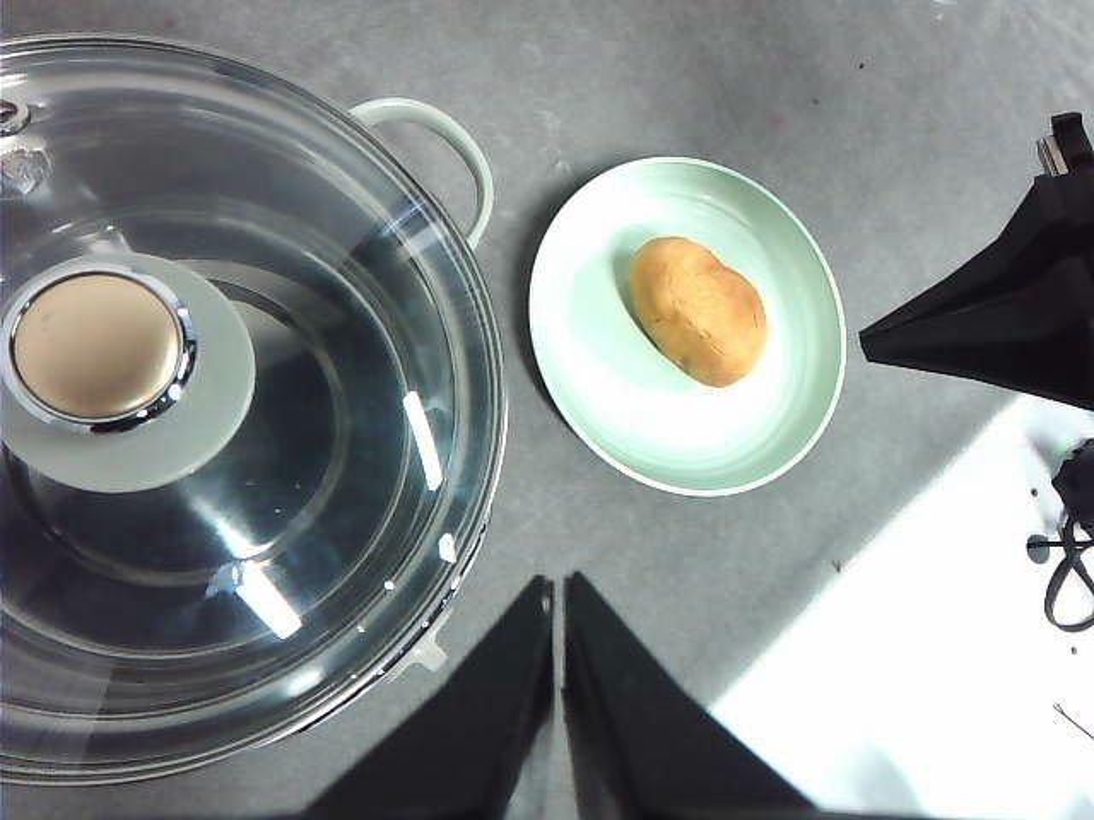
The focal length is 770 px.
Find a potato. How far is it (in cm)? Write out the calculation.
Pixel: (701, 311)
Endpoints: (632, 258), (758, 359)
Size in the image = sqrt((758 - 632)^2 + (359 - 258)^2) = 161 px
Real size: about 9.3 cm
Depth = focal length * real size / size in the image = 770 * 9.3 / 161 = 44.5 cm
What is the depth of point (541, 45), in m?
0.49
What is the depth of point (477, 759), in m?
0.08
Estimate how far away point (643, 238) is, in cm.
48.2
